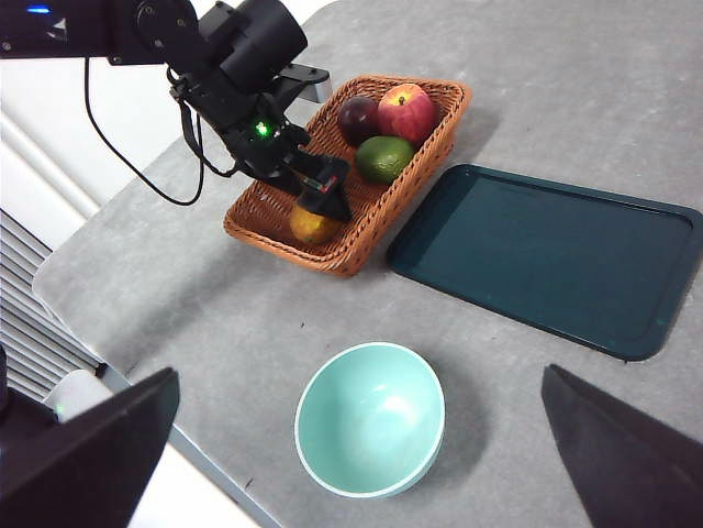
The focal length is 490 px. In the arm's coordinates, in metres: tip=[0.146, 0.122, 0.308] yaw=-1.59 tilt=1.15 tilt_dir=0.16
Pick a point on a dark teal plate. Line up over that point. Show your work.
Dark teal plate: pixel (548, 254)
Where the gripper would land: below the image
Offset right in the image ≈ 0.084 m
Offset up in the image ≈ 0.264 m
Image right, in the arm's axes = (cos(yaw), sin(yaw)) = (cos(-1.59), sin(-1.59)) = (-0.019, -1.000)
Image up, in the arm's axes = (-sin(yaw), cos(yaw)) = (1.000, -0.019)
Move = offset right × image right + offset up × image up = 0.084 × (-0.019, -1.000) + 0.264 × (1.000, -0.019) = (0.262, -0.089) m
Goal = tip + move = (0.146, 0.122) + (0.262, -0.089) = (0.408, 0.033) m
Distance to move = √(0.262² + (-0.089)²) = 0.277 m
Lined up before moving (within 0.02 m)? 0.277 ≥ 0.02, so no
